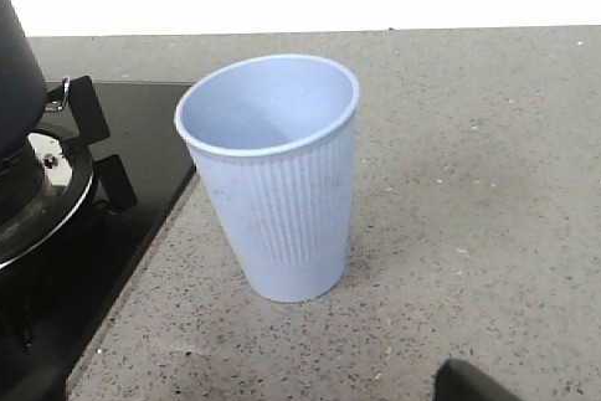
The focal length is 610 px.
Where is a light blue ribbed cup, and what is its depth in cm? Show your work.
Pixel: (266, 126)
Edges: (255, 289), (269, 56)
Apparent span = √((269 - 255)² + (289 - 56)²) = 233 px
Physical span ≈ 11.8 cm
Distance from the camera = focal length · physical span / apparent span = 610 · 11.8 / 233 = 30.9 cm
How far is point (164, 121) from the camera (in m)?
0.473
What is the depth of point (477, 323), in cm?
29.3
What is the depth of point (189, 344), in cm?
31.3
